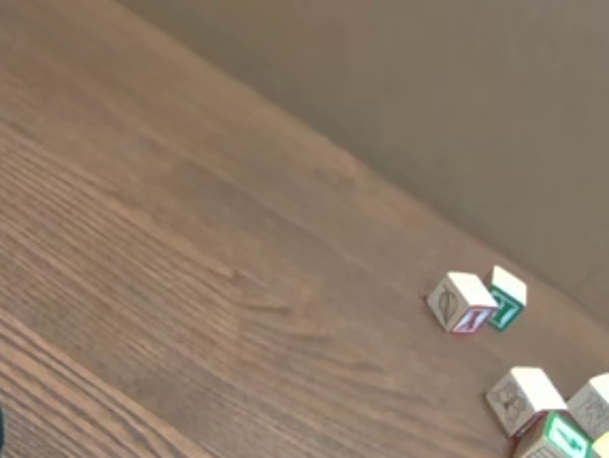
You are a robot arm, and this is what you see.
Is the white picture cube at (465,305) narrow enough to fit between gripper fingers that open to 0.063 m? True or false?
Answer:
True
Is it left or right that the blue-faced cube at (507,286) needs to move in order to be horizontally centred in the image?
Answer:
left
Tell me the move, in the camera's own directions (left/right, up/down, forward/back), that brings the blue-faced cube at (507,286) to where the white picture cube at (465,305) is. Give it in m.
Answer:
0.039 to the left / 0.007 down / 0.037 back
